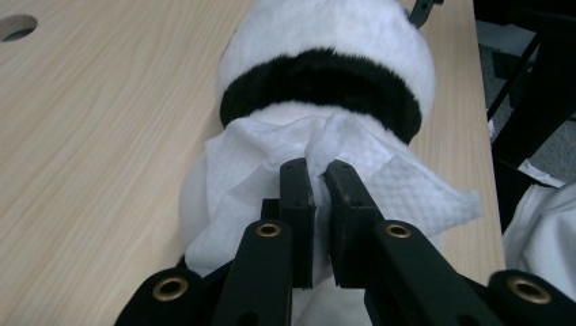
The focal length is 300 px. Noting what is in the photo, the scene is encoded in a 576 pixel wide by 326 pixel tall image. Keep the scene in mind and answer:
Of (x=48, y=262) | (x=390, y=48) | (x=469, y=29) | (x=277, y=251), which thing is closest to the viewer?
(x=277, y=251)

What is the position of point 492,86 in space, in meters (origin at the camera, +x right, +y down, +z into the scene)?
(0.863, -0.324, 1.235)

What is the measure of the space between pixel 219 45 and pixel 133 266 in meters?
0.237

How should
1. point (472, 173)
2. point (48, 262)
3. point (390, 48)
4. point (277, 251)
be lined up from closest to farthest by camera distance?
point (277, 251)
point (390, 48)
point (48, 262)
point (472, 173)

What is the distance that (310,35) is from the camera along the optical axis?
0.162 meters

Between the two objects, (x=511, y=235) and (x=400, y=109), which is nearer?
(x=400, y=109)

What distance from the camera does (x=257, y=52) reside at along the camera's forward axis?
17.3 cm

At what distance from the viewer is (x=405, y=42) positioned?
0.164 m

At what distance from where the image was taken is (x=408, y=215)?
9.3cm

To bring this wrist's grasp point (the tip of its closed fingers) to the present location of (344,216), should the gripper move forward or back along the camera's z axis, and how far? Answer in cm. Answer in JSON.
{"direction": "back", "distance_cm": 3.8}

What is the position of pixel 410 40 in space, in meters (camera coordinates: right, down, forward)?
(0.070, -0.070, 0.167)

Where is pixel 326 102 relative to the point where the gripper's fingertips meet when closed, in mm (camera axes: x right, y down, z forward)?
(11, -40, 45)

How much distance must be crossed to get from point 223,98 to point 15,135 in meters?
0.207

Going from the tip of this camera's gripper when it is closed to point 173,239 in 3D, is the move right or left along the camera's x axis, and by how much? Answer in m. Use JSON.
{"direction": "left", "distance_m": 0.093}

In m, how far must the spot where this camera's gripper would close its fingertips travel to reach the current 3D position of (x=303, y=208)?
0.039

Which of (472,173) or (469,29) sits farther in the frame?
(469,29)

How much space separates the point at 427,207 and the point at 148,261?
19.0cm

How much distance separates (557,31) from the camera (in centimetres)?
32.1

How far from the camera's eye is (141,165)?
9.61 inches

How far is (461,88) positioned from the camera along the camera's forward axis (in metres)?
0.306

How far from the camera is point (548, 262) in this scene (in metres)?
0.270

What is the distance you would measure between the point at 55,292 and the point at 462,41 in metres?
0.453

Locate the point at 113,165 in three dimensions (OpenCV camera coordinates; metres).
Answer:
(-0.145, 0.002, 0.243)

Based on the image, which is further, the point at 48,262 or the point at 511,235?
the point at 511,235

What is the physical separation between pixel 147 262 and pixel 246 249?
17.5cm

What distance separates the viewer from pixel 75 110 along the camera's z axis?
0.271m

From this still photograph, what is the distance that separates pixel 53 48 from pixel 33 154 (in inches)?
5.45
